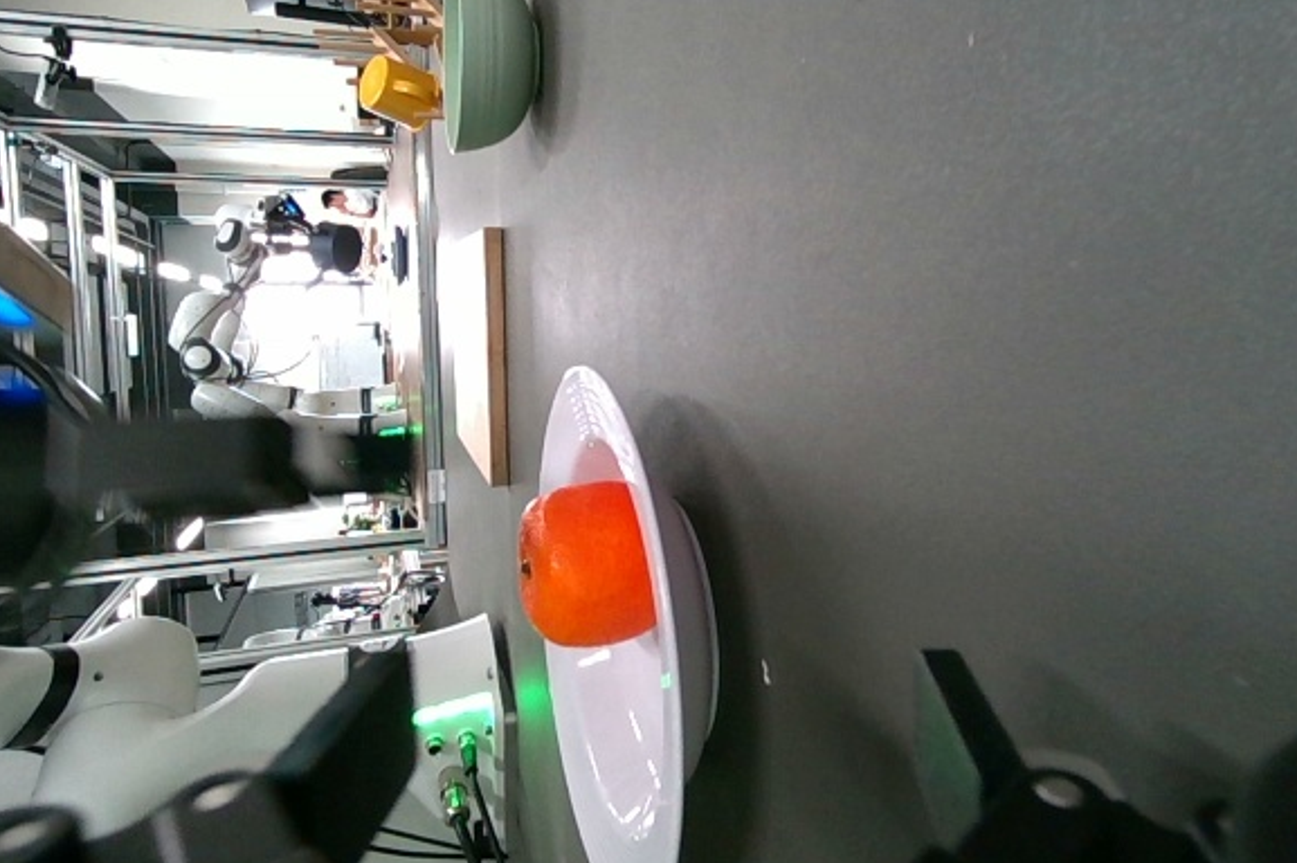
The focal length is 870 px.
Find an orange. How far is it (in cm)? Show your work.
Position in the image: (585, 578)
Edge pixels: (565, 489), (597, 643)
Apparent size = √((597 − 565)² + (643 − 489)²) = 157 px
True size ≈ 6.2 cm
Depth = focal length × true size / apparent size = 870 × 6.2 / 157 = 34.4 cm
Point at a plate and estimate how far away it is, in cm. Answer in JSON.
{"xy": [635, 702], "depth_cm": 38.2}
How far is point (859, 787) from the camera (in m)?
0.233
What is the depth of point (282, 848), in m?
0.092
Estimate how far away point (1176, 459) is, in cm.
13.7
